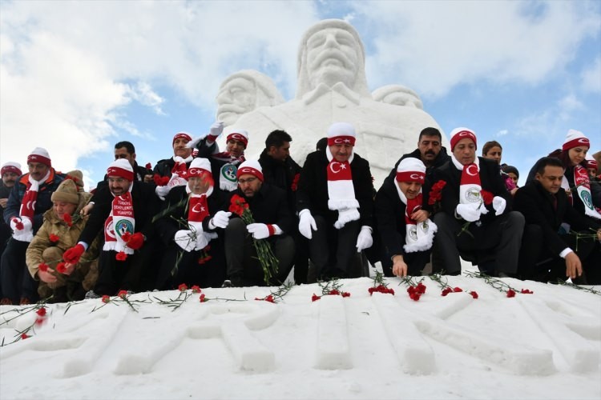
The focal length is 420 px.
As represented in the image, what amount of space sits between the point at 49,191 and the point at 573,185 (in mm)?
5476

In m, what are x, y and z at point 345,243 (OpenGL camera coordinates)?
(0.39, -0.38, -3.62)

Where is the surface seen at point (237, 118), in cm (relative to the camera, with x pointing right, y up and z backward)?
(-160, 209, -1068)

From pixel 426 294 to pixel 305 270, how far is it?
1553 millimetres

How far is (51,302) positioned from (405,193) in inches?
135

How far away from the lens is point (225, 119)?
10727 millimetres

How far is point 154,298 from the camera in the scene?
305cm

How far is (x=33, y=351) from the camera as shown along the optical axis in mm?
2084

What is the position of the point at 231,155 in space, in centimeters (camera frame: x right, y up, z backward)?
(-74, 48, -453)

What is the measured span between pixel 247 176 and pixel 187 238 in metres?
0.77

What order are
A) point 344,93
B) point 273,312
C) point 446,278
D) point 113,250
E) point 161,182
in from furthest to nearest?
point 344,93
point 161,182
point 113,250
point 446,278
point 273,312

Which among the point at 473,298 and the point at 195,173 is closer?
the point at 473,298

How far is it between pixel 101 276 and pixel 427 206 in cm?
297

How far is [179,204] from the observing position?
387cm

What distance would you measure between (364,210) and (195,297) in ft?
5.34

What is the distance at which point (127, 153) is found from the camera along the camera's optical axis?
4.60m

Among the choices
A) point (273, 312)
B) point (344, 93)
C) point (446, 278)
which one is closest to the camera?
point (273, 312)

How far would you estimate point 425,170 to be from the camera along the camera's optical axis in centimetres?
359

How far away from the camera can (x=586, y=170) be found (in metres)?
4.27

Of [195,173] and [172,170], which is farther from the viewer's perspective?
[172,170]

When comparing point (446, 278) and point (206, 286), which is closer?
point (446, 278)

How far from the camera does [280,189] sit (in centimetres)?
411

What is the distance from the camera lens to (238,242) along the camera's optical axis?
3627mm
